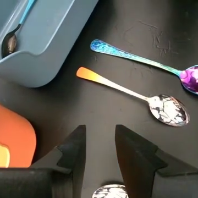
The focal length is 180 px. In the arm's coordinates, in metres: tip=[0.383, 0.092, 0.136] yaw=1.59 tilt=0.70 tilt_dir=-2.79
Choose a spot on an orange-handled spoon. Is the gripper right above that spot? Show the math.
Orange-handled spoon: at (137, 94)
Going straight down, the gripper lands at: (120, 145)
Gap right in the picture ≈ 0.028 m
Gap up in the picture ≈ 0.065 m
Picture right, in the arm's axes = (cos(yaw), sin(yaw)) = (cos(1.59), sin(1.59)) = (-0.019, 1.000)
Picture up, in the arm's axes = (-sin(yaw), cos(yaw)) = (-1.000, -0.019)
Move = gap right * picture right + gap up * picture up = 0.028 * (-0.019, 1.000) + 0.065 * (-1.000, -0.019) = (-0.066, 0.027) m
New position = tip + move = (0.383, 0.092) + (-0.066, 0.027) = (0.317, 0.119) m
Distance to move = sqrt((-0.066)^2 + 0.027^2) = 0.071 m
Lined up (within 0.02 m)? 0.071 >= 0.02, so no
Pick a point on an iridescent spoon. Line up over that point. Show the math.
Iridescent spoon: at (177, 72)
Going straight down, the gripper lands at: (120, 145)
Gap right in the picture ≈ 0.084 m
Gap up in the picture ≈ 0.092 m
Picture right, in the arm's axes = (cos(yaw), sin(yaw)) = (cos(1.59), sin(1.59)) = (-0.019, 1.000)
Picture up, in the arm's axes = (-sin(yaw), cos(yaw)) = (-1.000, -0.019)
Move = gap right * picture right + gap up * picture up = 0.084 * (-0.019, 1.000) + 0.092 * (-1.000, -0.019) = (-0.094, 0.082) m
New position = tip + move = (0.383, 0.092) + (-0.094, 0.082) = (0.289, 0.174) m
Distance to move = sqrt((-0.094)^2 + 0.082^2) = 0.125 m
Lined up to begin with (within 0.02 m)? 0.125 >= 0.02, so no
